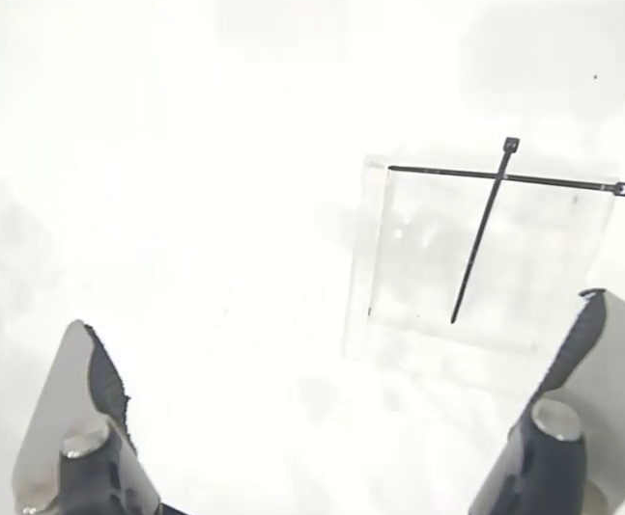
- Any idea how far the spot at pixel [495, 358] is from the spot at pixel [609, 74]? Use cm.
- 13.3 cm.
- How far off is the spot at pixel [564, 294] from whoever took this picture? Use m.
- 0.199 m.
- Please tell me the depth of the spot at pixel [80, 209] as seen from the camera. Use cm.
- 29.2 cm.
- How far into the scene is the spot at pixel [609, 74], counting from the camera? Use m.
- 0.178 m.
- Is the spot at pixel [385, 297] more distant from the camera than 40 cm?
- No.
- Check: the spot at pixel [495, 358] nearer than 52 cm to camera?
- Yes.
